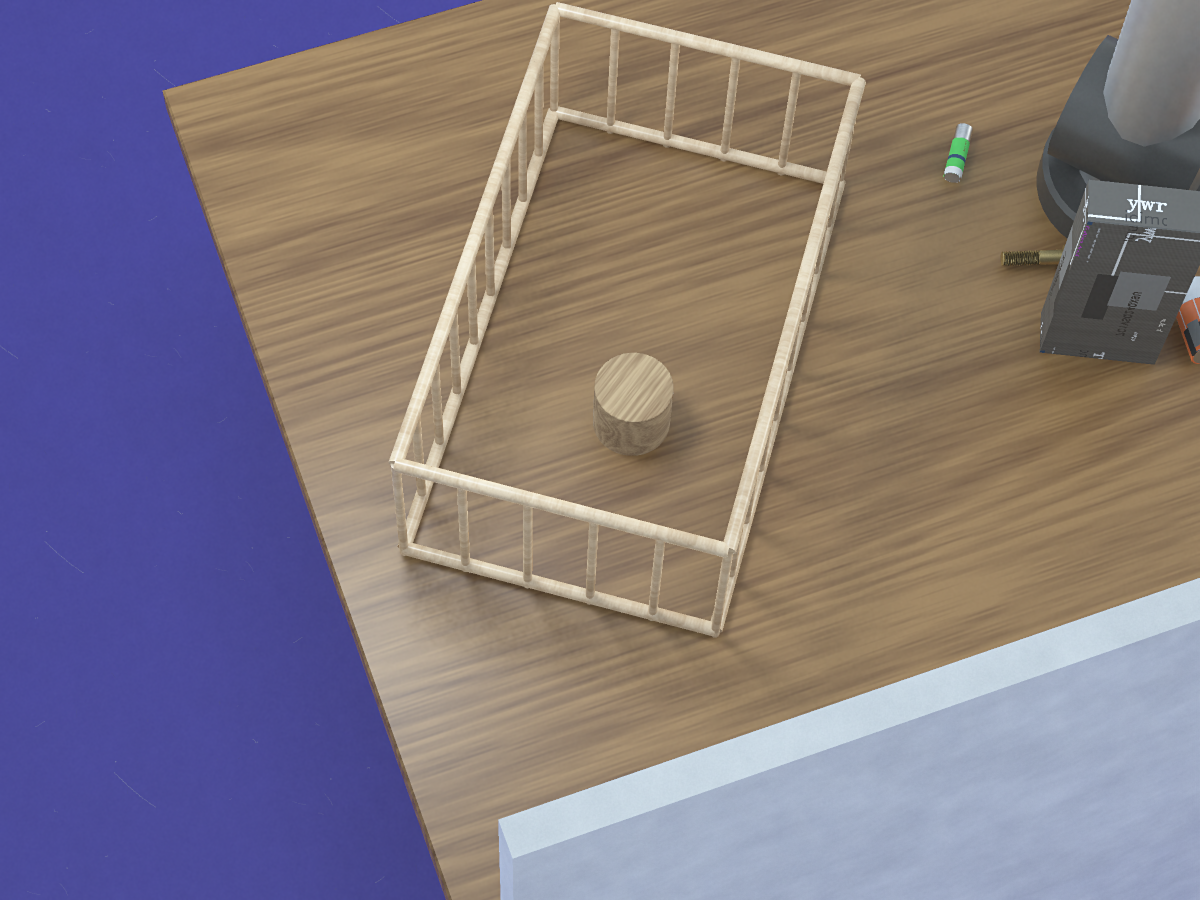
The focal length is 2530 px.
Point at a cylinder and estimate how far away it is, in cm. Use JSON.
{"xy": [632, 404], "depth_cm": 189.0}
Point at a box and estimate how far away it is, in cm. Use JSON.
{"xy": [1122, 272], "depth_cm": 186.8}
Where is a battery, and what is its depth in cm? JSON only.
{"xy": [958, 153], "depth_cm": 205.1}
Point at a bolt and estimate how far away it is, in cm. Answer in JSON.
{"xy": [1031, 257], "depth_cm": 200.9}
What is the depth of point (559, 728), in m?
1.83
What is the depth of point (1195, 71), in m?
1.83
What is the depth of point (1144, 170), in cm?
193.5
